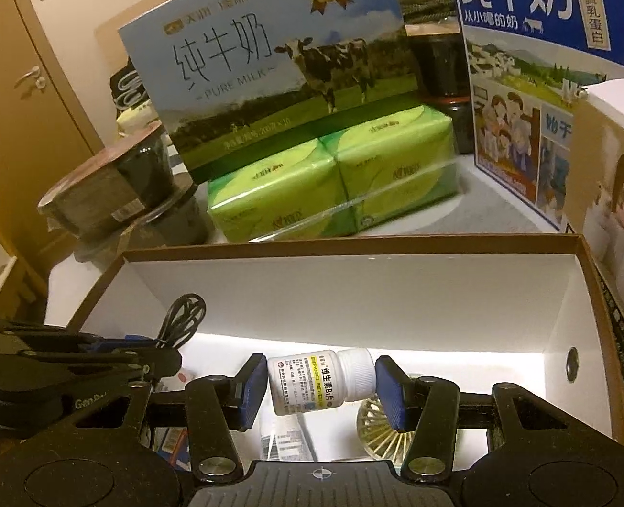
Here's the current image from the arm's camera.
[request] Where in the image do you see a pure-milk carton, and how far from the camera (in mm)?
[reply] 270,66, 319 millimetres
[request] If I drew a straight line from the small white pill bottle at 318,382 to point 616,163, how long would it be?
[reply] 169 millimetres
[request] how far away is point 266,195 from the camera in this shot
[reply] 335 millimetres
[request] distance between point 220,65 and point 105,250?
[reply] 267 millimetres
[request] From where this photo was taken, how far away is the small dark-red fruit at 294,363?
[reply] I can't find the small dark-red fruit in this picture.
